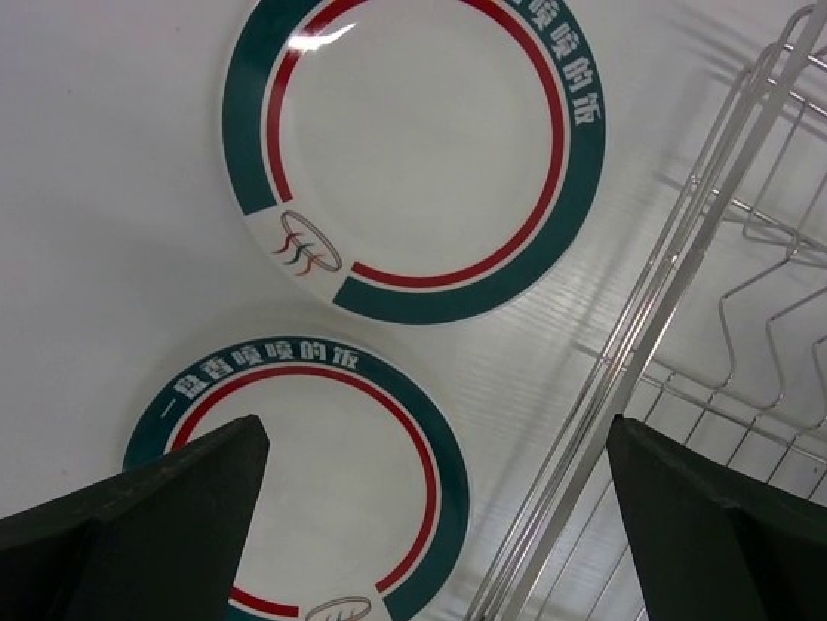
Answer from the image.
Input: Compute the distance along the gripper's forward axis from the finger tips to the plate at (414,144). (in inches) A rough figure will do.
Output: approximately 8 in
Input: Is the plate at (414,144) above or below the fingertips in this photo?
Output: above
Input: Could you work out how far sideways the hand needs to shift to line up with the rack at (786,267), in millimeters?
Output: 205 mm to the right
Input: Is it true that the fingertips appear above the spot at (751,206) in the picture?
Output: nope
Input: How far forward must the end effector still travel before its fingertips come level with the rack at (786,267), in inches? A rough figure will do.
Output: approximately 7 in
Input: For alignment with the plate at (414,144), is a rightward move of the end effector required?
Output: nope
